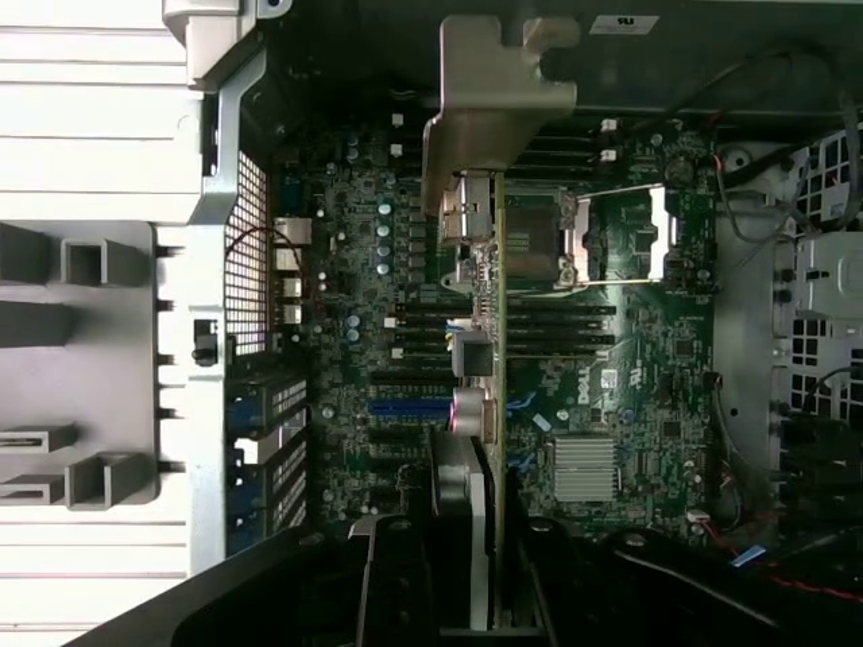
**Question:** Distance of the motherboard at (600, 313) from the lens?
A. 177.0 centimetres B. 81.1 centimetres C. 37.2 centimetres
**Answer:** C.

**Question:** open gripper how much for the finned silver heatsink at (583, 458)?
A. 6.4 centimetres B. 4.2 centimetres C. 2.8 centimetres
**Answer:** B.

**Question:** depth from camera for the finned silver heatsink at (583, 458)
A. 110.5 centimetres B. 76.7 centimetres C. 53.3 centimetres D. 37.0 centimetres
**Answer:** D.

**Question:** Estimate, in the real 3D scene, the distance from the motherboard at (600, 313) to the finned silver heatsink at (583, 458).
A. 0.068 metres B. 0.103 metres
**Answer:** B.

